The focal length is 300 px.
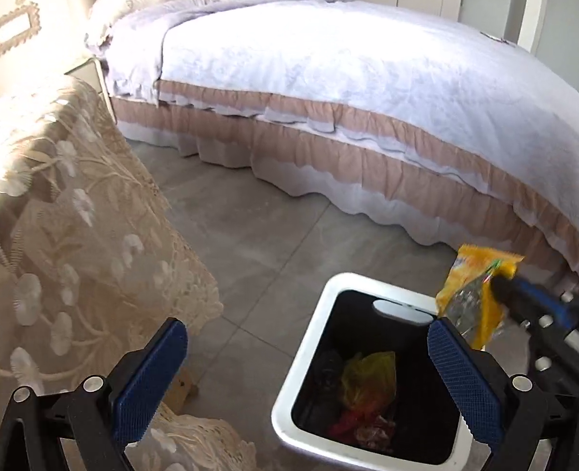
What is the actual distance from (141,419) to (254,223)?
75.1 cm

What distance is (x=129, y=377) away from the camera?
0.069 metres

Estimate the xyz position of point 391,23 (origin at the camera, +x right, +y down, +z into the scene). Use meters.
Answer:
(0.279, -0.602, 0.648)

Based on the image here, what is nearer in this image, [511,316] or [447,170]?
[511,316]

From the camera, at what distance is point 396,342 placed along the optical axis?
0.398 metres

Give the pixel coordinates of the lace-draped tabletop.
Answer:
(29, 232)

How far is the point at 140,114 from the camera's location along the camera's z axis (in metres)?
0.998

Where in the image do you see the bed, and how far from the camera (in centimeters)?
[376, 102], 54.5 centimeters

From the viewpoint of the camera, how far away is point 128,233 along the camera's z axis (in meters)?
0.182

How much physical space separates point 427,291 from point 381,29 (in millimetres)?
626

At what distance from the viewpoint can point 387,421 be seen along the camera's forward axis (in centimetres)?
38.8

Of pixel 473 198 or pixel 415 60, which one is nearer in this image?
pixel 415 60

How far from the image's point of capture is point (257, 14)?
0.693 metres

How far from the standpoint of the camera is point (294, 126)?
0.703m

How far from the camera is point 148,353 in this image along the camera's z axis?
82 mm

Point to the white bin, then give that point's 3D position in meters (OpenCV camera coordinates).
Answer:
(298, 394), at (0.007, 0.155, 0.262)

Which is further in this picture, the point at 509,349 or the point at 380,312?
the point at 509,349

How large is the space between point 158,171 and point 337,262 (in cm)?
72.6

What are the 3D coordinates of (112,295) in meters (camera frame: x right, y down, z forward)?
(-0.109, 0.036, 0.157)

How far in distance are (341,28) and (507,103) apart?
0.374 m
